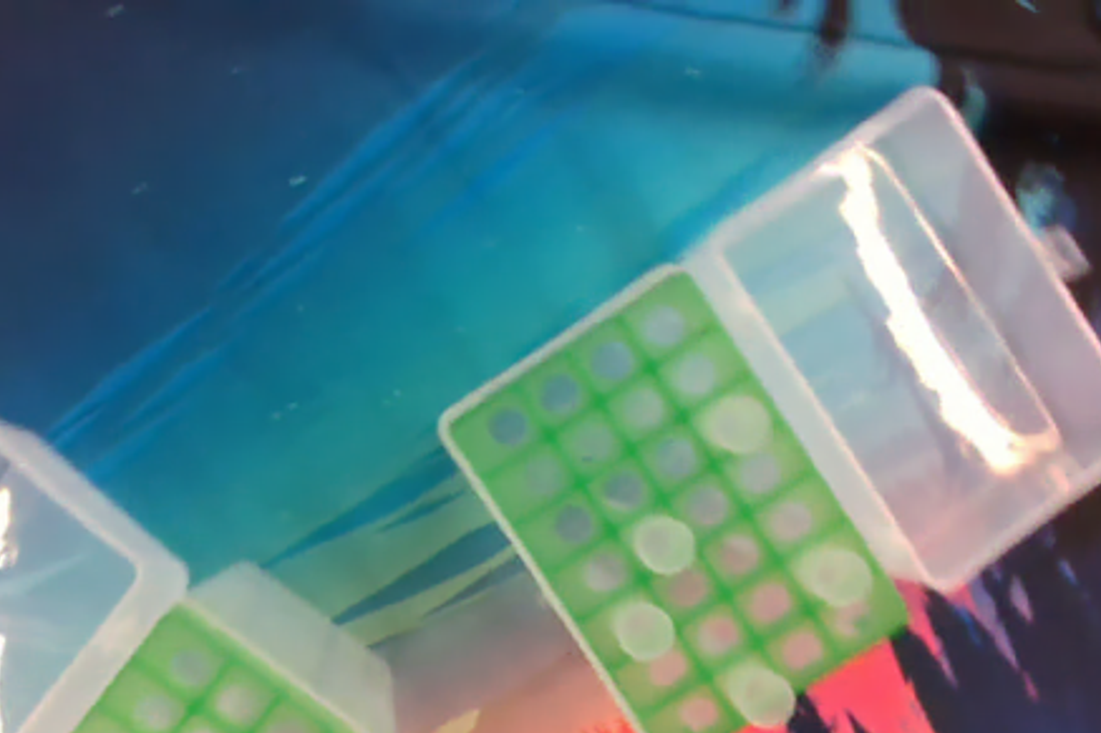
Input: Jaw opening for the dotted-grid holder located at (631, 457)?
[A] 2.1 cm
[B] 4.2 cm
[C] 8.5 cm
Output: [C] 8.5 cm
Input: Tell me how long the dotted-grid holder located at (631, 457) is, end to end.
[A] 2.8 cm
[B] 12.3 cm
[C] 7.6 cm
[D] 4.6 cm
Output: [B] 12.3 cm
